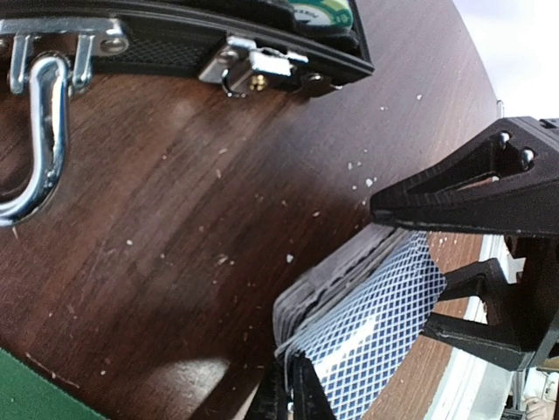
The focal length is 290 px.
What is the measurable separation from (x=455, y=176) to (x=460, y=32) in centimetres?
39.3

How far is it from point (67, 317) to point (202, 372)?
0.150ft

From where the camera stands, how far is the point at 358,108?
0.466 feet

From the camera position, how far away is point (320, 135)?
123 millimetres

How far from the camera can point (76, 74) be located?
4.6 cm

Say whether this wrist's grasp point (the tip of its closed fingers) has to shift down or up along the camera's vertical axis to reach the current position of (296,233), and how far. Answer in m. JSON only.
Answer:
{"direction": "up", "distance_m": 0.047}

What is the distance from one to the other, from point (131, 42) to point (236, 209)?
6.1 cm

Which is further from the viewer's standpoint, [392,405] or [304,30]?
[392,405]

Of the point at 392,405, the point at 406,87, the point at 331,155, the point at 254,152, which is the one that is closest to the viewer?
the point at 254,152

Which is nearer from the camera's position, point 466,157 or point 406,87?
point 466,157

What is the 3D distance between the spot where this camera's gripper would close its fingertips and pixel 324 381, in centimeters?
1.3

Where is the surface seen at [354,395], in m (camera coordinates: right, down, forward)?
(0.025, 0.067, 0.095)

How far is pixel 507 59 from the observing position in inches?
14.89

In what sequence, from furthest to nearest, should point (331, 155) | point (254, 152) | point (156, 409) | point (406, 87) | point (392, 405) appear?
point (406, 87), point (392, 405), point (331, 155), point (254, 152), point (156, 409)

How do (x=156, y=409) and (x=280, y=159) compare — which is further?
(x=280, y=159)

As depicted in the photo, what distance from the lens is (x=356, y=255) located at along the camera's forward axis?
0.314 feet

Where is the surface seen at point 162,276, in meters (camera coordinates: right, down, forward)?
(-0.037, 0.017, 0.080)

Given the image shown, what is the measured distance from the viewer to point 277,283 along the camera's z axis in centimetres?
10.5

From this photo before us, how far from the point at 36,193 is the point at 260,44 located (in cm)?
6.7

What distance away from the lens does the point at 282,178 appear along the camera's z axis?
0.359 ft

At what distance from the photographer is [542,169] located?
0.066 m

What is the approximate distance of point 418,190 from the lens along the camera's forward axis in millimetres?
108

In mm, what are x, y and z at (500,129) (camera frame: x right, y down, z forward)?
(89, -37, 97)

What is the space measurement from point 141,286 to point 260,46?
0.245 feet

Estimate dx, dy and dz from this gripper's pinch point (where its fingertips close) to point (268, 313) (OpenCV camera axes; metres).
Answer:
(-0.008, -0.018, 0.008)

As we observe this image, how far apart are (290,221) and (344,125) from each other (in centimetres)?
5.7

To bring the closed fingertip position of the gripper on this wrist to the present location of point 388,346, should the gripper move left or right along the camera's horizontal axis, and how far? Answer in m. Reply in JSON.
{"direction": "right", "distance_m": 0.039}
